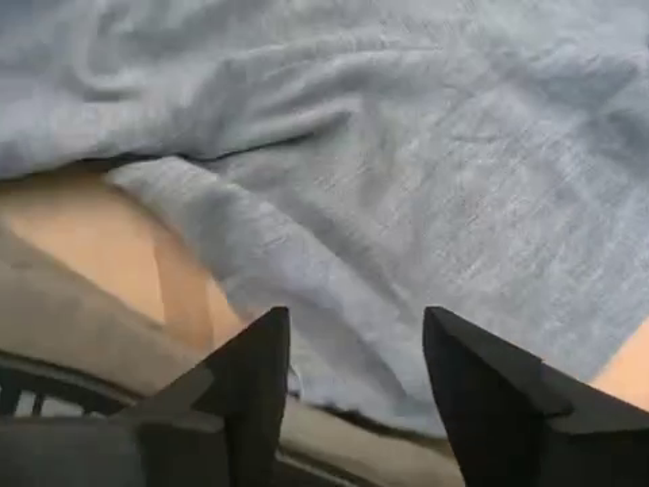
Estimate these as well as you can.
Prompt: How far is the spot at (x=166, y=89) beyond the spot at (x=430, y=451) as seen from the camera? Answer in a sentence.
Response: The spot at (x=166, y=89) sits 30mm further back.

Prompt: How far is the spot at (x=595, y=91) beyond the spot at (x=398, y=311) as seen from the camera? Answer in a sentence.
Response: The spot at (x=595, y=91) sits 25mm further back.

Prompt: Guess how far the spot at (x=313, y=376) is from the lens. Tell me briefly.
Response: Close to 143mm.

